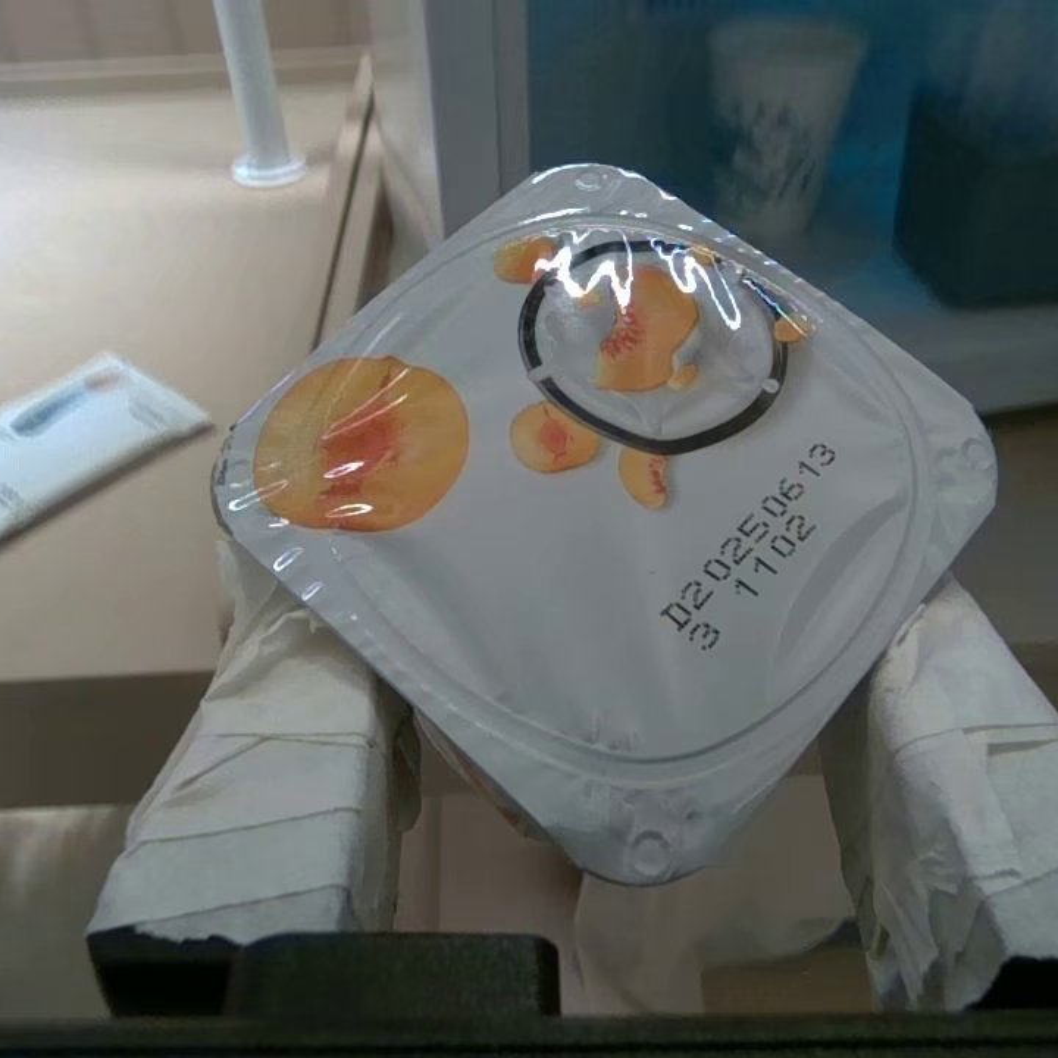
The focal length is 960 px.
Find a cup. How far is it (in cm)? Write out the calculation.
Position in the image: (788, 60)
Edge pixels: (711, 131), (836, 127)
Size in the image = sqrt((836 - 711)^2 + (131 - 127)^2) = 125 px
Actual size: about 5.9 cm
Depth = focal length * actual size / size in the image = 960 * 5.9 / 125 = 45.3 cm
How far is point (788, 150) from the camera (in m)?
0.459
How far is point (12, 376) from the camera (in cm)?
51.4
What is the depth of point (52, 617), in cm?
38.1
